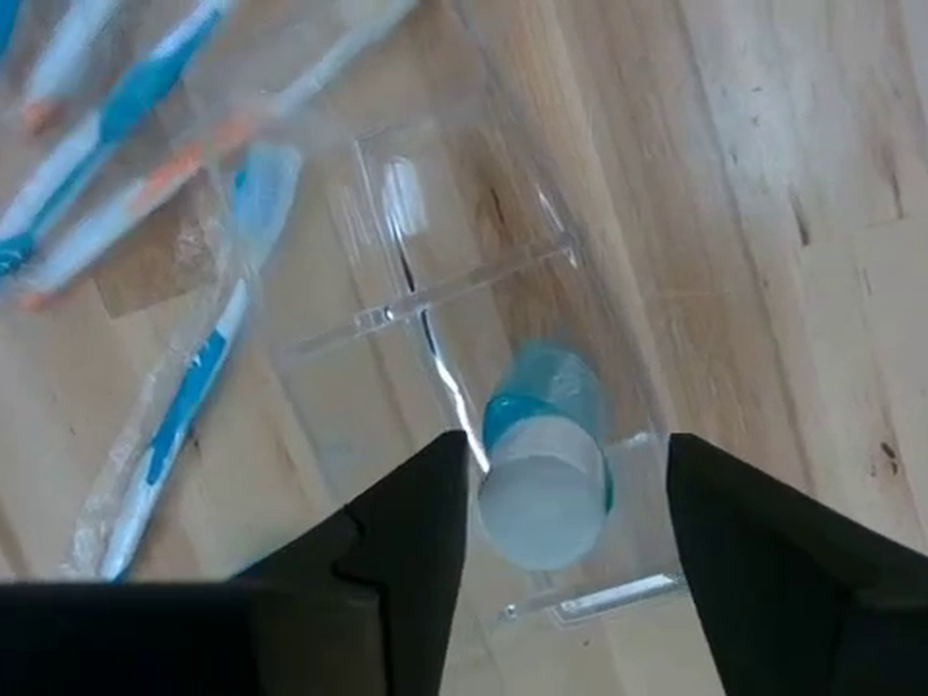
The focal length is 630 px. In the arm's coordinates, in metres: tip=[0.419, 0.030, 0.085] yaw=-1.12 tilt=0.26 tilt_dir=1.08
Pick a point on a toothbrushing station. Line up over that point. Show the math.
Toothbrushing station: pixel (468, 368)
Going straight down, the gripper lands at: (569, 455)
Error right in the picture: about -0.038 m
Error up in the picture: about -0.002 m
Picture right, in the arm's axes = (cos(yaw), sin(yaw)) = (cos(-1.12), sin(-1.12)) = (0.436, -0.900)
Picture up, in the arm's axes = (-sin(yaw), cos(yaw)) = (0.900, 0.436)
Move = error right * picture right + error up * picture up = -0.038 * (0.436, -0.900) + (-0.002) * (0.900, 0.436) = (-0.018, 0.033) m
Target = tip + move = (0.419, 0.030) + (-0.018, 0.033) = (0.401, 0.063) m
Distance to move = sqrt((-0.018)^2 + 0.033^2) = 0.038 m
Lined up to begin with (within 0.02 m)? 0.038 >= 0.02, so no
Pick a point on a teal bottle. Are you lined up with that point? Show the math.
Teal bottle: pixel (544, 464)
Going straight down, the gripper lands at: (569, 455)
Error right in the picture: about -0.004 m
Error up in the picture: about 0.002 m
Picture right, in the arm's axes = (cos(yaw), sin(yaw)) = (cos(-1.12), sin(-1.12)) = (0.436, -0.900)
Picture up, in the arm's axes = (-sin(yaw), cos(yaw)) = (0.900, 0.436)
Move = error right * picture right + error up * picture up = -0.004 * (0.436, -0.900) + 0.002 * (0.900, 0.436) = (0.000, 0.004) m
Target = tip + move = (0.419, 0.030) + (0.000, 0.004) = (0.419, 0.034) m
Distance to move = sqrt(0.000^2 + 0.004^2) = 0.004 m
Lined up (within 0.02 m)? 0.004 < 0.02, so yes
